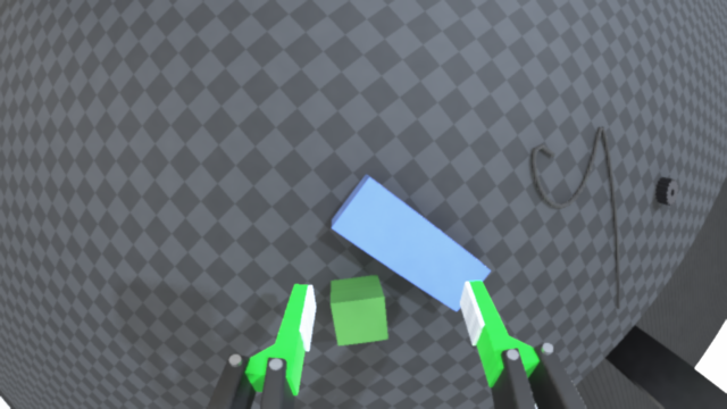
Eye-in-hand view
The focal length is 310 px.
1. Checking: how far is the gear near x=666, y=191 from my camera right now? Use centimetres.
Approximately 18.1 cm.
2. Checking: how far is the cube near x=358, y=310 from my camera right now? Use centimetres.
Approximately 15.6 cm.
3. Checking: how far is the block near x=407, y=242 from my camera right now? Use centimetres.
Approximately 16.2 cm.
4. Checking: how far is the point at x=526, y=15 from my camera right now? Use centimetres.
Approximately 15.7 cm.
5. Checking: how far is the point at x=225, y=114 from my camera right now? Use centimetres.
Approximately 15.6 cm.
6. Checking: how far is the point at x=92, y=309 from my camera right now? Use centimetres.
Approximately 17.2 cm.
